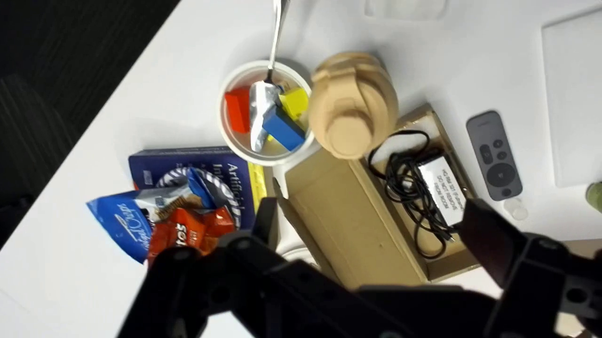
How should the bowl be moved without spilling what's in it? Keep it level and lift it gently, taking care not to knock the spoon resting in it.
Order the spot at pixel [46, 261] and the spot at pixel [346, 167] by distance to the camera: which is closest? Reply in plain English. Out of the spot at pixel [46, 261] and the spot at pixel [346, 167], closest to the camera is the spot at pixel [346, 167].
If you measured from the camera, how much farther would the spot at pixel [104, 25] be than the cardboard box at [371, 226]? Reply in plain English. The front-to-back separation from the cardboard box at [371, 226] back to the spot at pixel [104, 25] is 0.901m.
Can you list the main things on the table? There is a bowl with colored blocks and a spoon, a tan bottle-like object, an open cardboard box with a black cable, a remote, a book and some snack packets.
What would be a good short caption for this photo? Robot gripper over a cluttered white table
